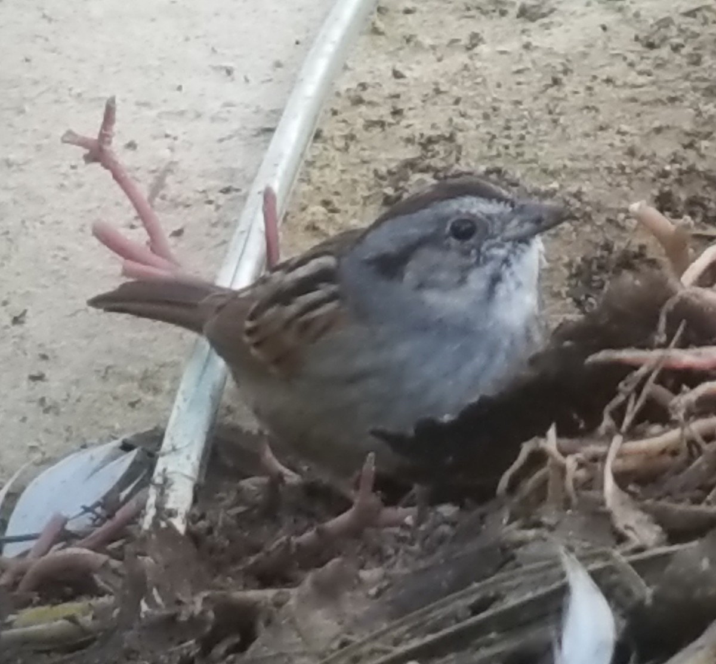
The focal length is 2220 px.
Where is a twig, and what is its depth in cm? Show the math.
Position in the image: (122, 177)
Opposite edges: (105, 104), (174, 264)
Size in pixels = √((174 − 105)² + (264 − 104)²) = 174 px
Physical size ≈ 4.4 cm
Depth = focal length × physical size / size in pixels = 2220 × 4.4 / 174 = 56.1 cm
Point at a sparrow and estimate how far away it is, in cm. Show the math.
Position in the image: (375, 322)
Opposite edges: (92, 304), (539, 272)
Size in pixels = √((539 − 92)² + (304 − 272)²) = 448 px
Physical size ≈ 10.2 cm
Depth = focal length × physical size / size in pixels = 2220 × 10.2 / 448 = 50.5 cm
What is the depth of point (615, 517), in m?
0.38
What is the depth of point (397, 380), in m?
0.50
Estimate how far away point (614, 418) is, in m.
0.41
